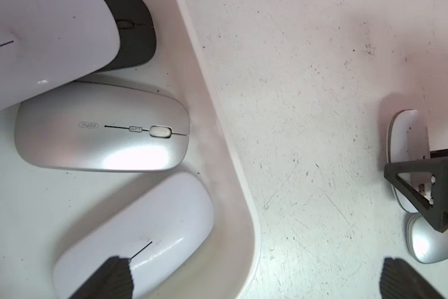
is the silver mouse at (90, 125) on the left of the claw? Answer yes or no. yes
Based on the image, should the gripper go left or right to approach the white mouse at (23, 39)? left
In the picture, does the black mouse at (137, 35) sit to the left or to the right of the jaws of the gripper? left
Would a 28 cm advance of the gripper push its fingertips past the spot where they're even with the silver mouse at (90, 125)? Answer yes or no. yes
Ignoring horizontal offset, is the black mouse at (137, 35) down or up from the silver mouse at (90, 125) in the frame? up
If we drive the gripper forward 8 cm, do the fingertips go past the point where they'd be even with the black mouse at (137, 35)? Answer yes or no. no
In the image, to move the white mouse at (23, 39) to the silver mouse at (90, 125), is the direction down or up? down
